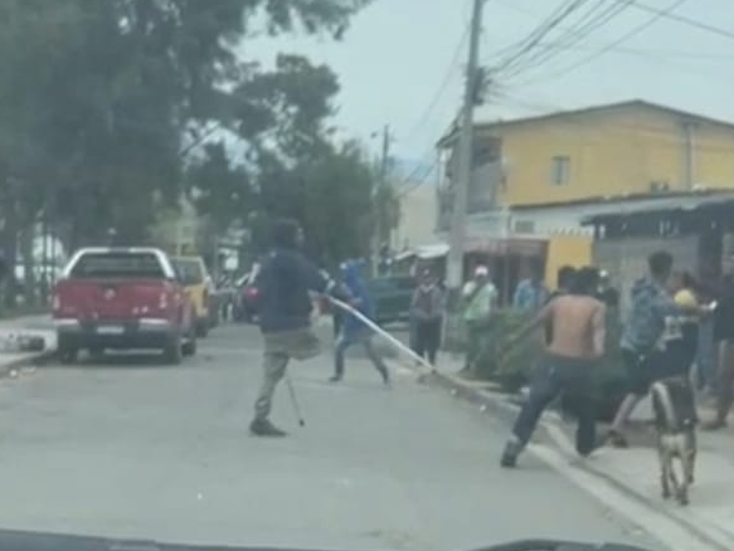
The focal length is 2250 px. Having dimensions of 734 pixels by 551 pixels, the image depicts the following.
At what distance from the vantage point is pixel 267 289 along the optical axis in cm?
1961

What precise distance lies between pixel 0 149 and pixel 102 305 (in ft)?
56.6

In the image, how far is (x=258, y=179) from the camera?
57.2 m

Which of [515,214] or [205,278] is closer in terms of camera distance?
[205,278]

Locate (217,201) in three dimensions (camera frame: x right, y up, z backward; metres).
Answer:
(-3.79, 1.86, -56.94)

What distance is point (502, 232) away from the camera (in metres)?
56.9

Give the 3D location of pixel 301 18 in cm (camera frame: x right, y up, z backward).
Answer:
(-163, 641, -5607)

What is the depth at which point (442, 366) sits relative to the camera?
3527 centimetres

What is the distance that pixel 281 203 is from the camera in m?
57.6

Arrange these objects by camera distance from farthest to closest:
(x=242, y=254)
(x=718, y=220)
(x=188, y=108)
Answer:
(x=242, y=254)
(x=188, y=108)
(x=718, y=220)

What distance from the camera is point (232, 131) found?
2213 inches

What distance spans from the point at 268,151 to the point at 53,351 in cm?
2223

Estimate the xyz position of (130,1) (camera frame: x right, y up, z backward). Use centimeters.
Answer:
(-560, 648, -5334)

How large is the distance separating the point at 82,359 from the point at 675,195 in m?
12.0

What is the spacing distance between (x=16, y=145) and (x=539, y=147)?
1003 inches

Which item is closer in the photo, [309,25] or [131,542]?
[131,542]

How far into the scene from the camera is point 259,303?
20.0 meters

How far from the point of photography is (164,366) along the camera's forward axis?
3385 centimetres

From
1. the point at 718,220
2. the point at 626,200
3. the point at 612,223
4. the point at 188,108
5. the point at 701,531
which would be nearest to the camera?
the point at 701,531

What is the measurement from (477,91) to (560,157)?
29.2m

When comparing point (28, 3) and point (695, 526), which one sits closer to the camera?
point (695, 526)

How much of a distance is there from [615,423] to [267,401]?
3.12m

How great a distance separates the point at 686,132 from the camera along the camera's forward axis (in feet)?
239
